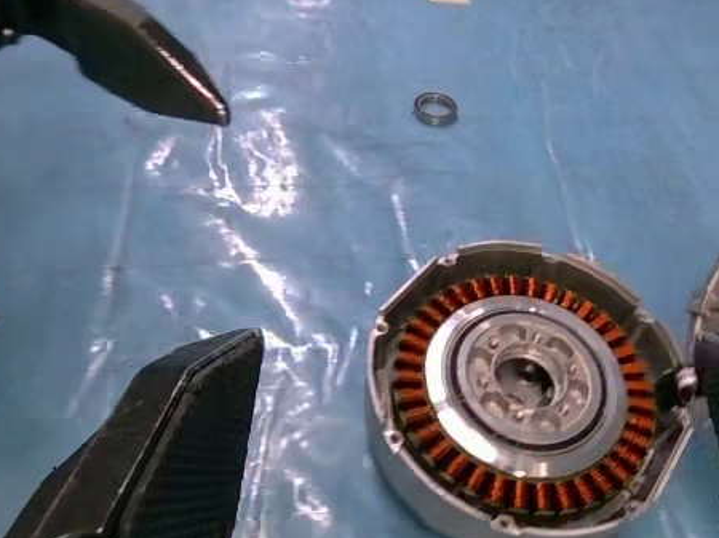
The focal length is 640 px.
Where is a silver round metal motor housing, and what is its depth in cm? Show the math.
Position in the image: (518, 430)
Edges: (368, 399), (654, 399)
Apparent size = 654 - 368 = 286 px
Actual size ≈ 7.8 cm
Distance from the camera = focal length * actual size / apparent size = 640 * 7.8 / 286 = 17.5 cm
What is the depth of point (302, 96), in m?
0.29
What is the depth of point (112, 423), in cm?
7.1
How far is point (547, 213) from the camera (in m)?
0.27
